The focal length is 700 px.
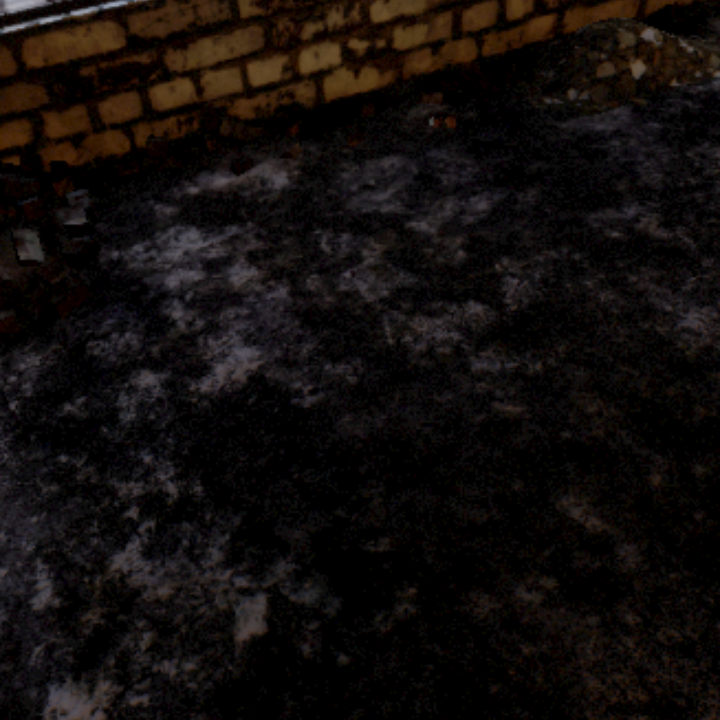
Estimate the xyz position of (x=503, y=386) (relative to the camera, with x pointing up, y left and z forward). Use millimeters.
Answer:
(-137, -635, 3372)

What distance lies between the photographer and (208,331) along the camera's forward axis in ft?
12.6

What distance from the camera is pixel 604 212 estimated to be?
451 centimetres

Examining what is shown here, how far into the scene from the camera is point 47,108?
5.30 m

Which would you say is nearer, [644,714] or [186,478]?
[644,714]

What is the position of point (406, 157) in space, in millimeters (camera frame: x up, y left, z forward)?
(1445, -290, 5313)

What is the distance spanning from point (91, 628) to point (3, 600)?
0.42 m

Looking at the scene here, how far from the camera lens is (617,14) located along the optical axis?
6977 millimetres

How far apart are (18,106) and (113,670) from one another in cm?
451

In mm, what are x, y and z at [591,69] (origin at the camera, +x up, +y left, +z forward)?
(2208, -1721, 5879)

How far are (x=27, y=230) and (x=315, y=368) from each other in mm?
2338

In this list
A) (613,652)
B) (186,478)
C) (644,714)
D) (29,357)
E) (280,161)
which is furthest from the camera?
(280,161)

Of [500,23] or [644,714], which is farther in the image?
[500,23]

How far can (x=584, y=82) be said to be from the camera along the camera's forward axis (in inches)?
231

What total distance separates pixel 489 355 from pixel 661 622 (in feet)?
4.83

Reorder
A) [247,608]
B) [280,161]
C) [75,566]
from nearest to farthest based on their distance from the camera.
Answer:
[247,608] → [75,566] → [280,161]

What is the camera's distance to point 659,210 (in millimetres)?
4484

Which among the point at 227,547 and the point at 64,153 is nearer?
the point at 227,547

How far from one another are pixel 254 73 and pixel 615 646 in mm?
5059

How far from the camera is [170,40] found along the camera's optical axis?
214 inches

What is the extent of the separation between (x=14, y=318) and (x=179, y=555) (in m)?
2.03

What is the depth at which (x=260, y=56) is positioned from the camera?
579cm

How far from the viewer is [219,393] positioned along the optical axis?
11.3 feet
